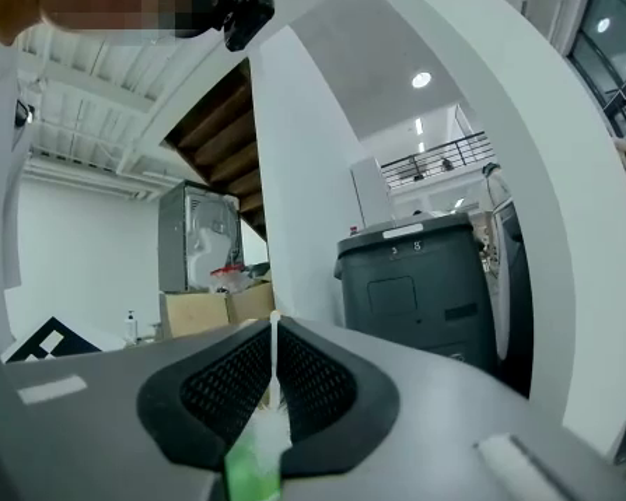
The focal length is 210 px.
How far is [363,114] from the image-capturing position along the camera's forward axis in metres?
4.308

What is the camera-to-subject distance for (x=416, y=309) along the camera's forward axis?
0.700 metres

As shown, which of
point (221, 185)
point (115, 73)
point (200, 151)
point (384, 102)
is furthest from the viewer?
point (384, 102)

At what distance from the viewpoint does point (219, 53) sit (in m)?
0.910

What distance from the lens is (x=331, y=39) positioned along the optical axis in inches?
102.11

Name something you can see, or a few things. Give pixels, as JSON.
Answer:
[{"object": "thin white brush handle", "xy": [273, 342]}, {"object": "green cup", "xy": [254, 476]}]

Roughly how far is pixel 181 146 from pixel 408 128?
16.593 feet

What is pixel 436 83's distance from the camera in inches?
139.25

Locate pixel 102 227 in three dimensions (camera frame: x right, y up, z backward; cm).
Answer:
(-278.2, 21.2, -202.4)

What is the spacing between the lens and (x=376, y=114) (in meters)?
4.327

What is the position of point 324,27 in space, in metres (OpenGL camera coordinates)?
(0.334, 3.586, -2.371)

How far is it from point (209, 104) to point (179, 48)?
0.555 meters

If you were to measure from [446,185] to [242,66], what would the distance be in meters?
4.557

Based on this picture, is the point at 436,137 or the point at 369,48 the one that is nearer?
the point at 369,48

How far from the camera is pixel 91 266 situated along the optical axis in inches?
73.21

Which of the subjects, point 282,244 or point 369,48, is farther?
point 369,48

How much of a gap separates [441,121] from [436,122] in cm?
14.4

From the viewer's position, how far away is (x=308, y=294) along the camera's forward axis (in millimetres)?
913
